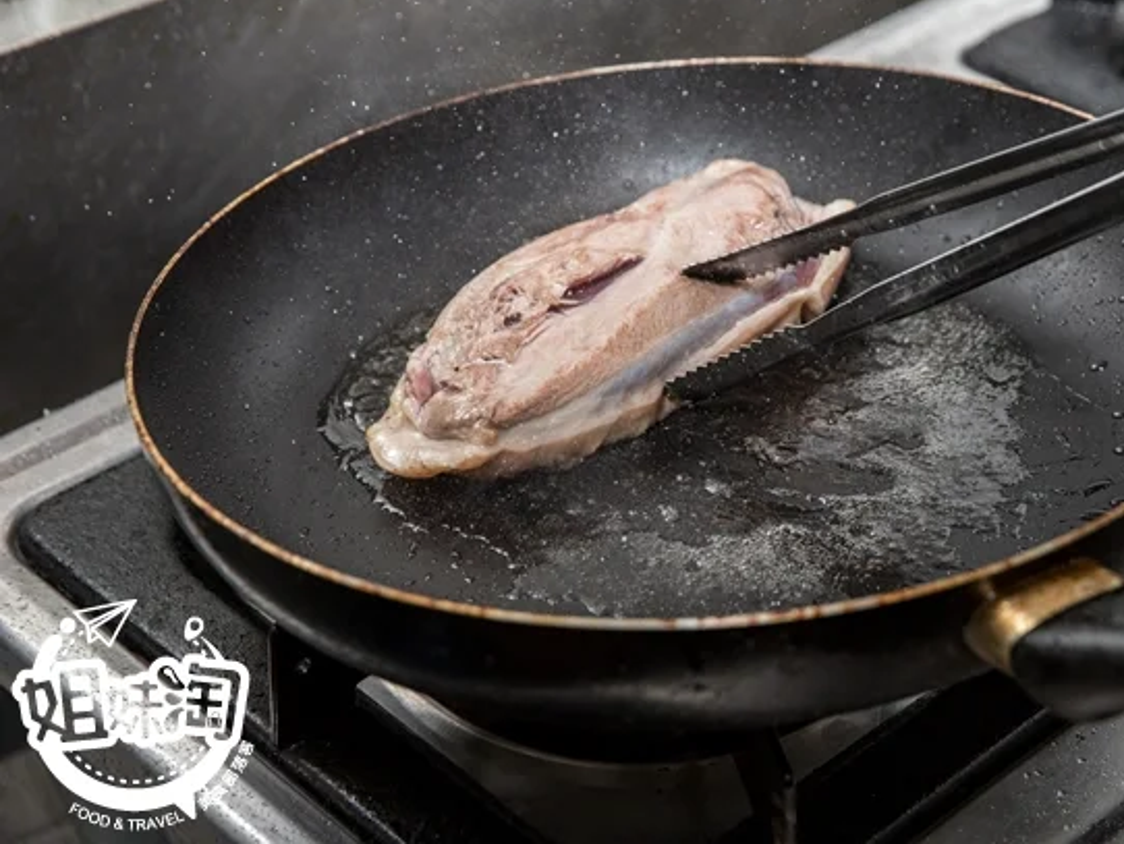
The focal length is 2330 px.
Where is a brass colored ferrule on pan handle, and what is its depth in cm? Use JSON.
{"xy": [1033, 608], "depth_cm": 54.5}
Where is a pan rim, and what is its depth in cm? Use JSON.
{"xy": [681, 621], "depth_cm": 53.9}
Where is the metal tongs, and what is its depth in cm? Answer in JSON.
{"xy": [1021, 231], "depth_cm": 63.4}
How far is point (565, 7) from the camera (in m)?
0.880
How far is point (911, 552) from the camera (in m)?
0.647
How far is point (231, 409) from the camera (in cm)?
69.6
